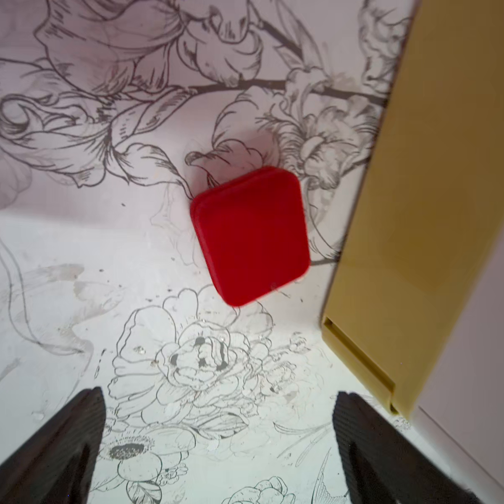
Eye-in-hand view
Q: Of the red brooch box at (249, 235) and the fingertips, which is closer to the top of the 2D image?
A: the red brooch box at (249, 235)
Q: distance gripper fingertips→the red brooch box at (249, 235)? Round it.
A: 7 centimeters
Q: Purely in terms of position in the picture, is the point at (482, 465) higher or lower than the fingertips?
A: lower
